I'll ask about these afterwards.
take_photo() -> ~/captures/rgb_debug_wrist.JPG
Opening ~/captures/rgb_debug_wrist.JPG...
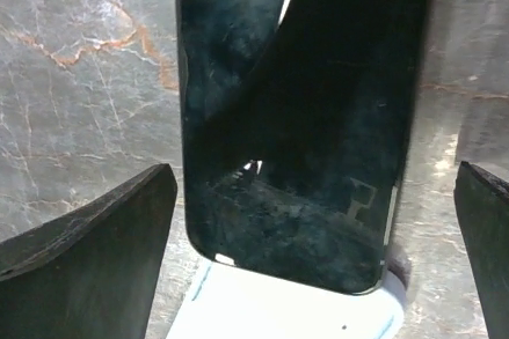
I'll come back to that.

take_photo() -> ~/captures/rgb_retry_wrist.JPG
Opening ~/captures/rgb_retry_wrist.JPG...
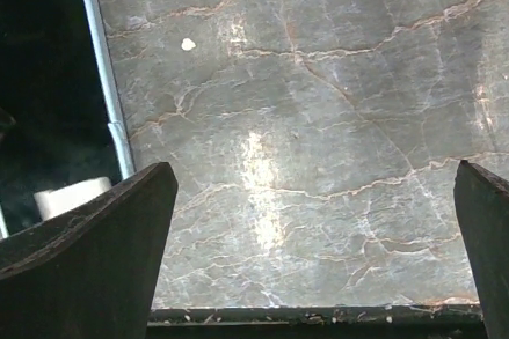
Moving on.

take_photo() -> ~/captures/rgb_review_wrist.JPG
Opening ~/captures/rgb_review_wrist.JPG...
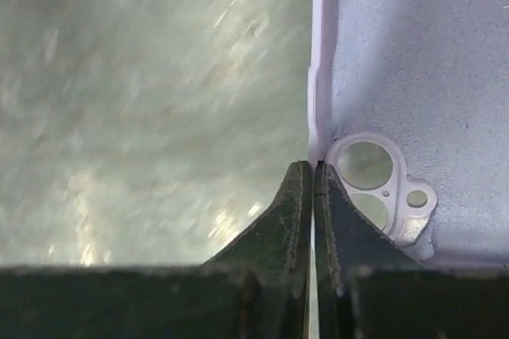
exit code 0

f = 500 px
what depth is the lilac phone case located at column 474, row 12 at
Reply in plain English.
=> Maybe 14.6 centimeters.
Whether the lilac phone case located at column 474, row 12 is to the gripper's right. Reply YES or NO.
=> YES.
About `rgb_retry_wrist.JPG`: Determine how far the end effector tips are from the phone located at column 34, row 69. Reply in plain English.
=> About 19.1 centimeters.
